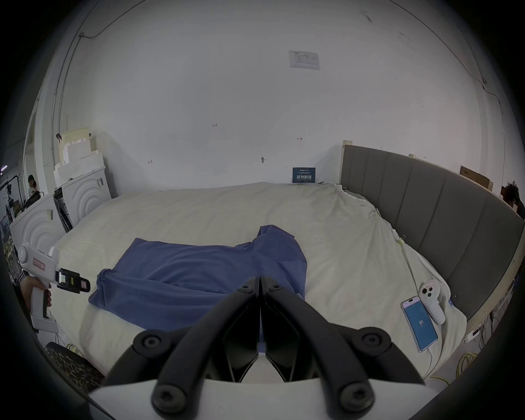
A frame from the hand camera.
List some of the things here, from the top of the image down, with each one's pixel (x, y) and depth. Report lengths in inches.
dark sign box: [300, 175], 45.2 in
blue cloth: [156, 285], 12.9 in

